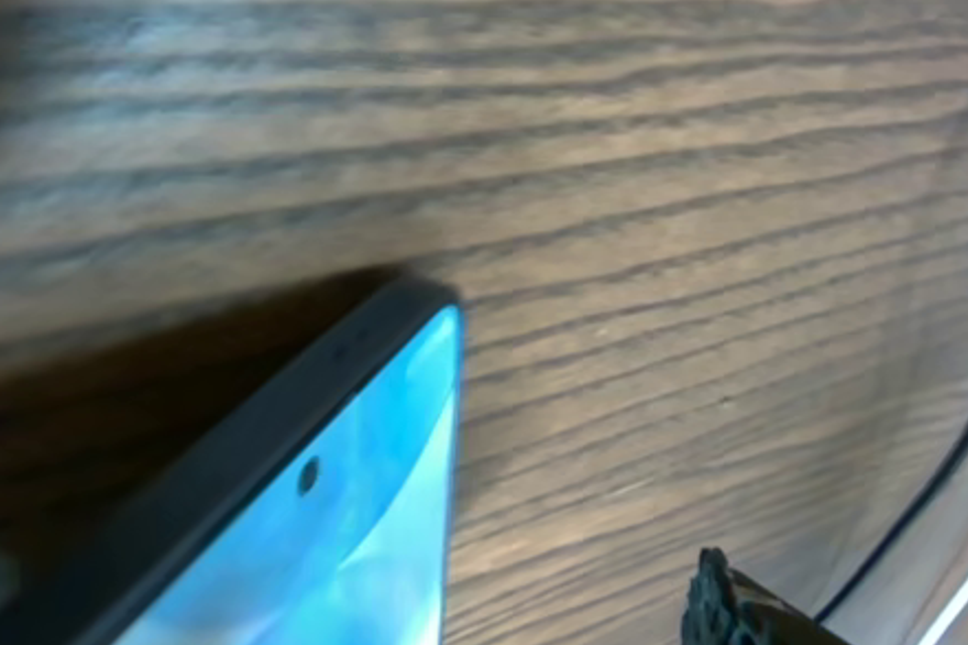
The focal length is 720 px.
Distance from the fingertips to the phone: 1.4 inches.
